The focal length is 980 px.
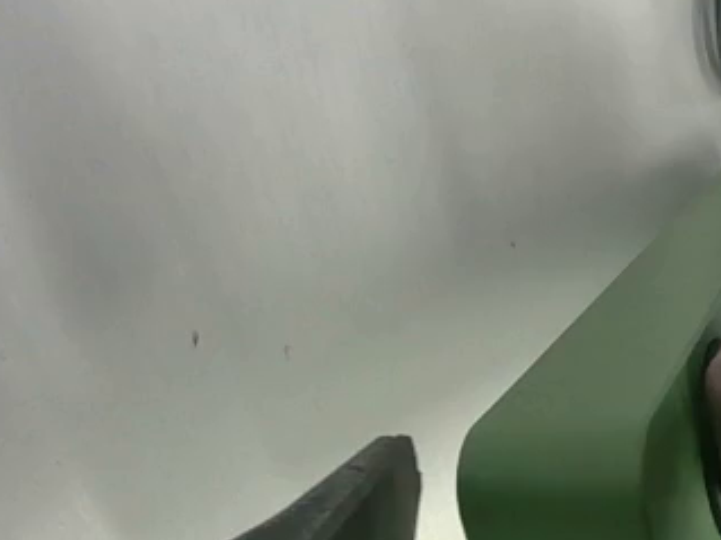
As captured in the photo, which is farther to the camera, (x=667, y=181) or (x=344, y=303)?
(x=667, y=181)

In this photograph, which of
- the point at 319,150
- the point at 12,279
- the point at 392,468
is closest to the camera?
the point at 392,468

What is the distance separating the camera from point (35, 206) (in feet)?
0.54

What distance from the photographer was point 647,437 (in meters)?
0.13

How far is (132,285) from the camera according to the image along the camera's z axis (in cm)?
17.5

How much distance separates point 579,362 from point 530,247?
4.17 inches

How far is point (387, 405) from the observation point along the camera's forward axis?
0.708 feet

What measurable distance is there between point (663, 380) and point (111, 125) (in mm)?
99

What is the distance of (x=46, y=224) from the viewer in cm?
16.5

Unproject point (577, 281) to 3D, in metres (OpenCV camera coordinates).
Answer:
(0.062, 0.003, 0.275)

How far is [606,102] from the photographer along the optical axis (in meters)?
0.29

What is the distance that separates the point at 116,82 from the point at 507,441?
89 mm

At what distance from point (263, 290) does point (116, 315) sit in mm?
31

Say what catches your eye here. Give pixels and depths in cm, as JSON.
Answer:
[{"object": "green strip", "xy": [597, 511], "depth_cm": 12.6}]

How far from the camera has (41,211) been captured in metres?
0.17

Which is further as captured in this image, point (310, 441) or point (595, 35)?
point (595, 35)

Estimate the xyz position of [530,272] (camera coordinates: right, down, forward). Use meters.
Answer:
(0.045, 0.000, 0.258)

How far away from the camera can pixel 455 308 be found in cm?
23.5
